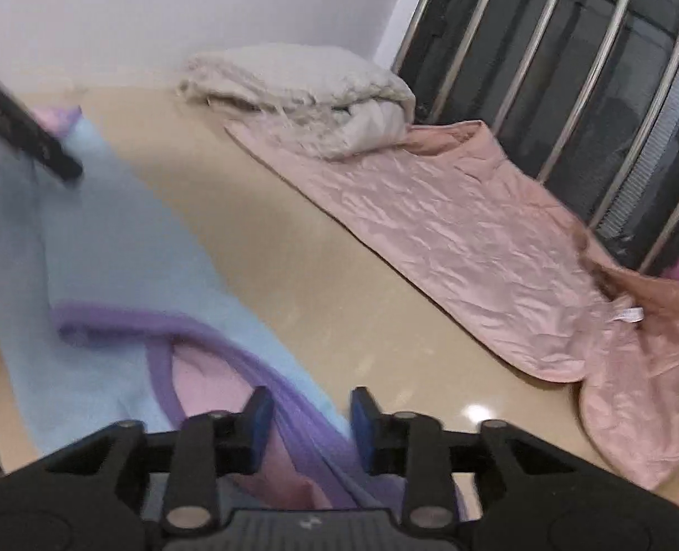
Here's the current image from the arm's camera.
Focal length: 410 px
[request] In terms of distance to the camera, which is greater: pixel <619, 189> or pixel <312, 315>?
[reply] pixel <619, 189>
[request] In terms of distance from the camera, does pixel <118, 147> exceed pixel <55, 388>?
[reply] yep
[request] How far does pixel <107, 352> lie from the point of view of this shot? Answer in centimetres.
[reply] about 15.7cm
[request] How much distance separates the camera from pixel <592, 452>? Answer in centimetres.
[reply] about 23.6cm
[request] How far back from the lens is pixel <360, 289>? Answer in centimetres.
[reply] about 29.4cm
